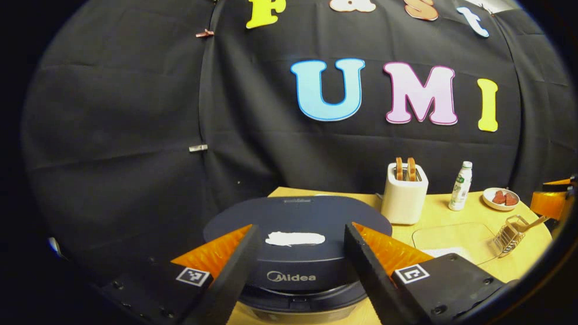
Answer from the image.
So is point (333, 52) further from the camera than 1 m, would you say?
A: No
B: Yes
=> A
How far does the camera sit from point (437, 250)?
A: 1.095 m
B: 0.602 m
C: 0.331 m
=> C
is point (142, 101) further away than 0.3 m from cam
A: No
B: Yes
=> B
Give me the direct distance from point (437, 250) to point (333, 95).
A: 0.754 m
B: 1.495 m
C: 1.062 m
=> A
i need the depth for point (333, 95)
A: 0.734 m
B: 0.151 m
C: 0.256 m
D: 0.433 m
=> A
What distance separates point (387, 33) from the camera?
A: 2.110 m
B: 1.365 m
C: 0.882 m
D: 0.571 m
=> D
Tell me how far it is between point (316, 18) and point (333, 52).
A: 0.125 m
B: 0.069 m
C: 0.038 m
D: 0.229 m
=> D
